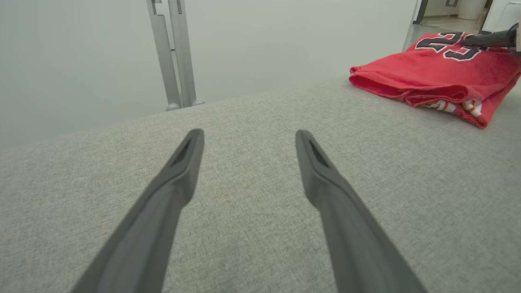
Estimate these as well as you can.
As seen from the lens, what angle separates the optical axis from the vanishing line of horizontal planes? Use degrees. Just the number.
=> 36
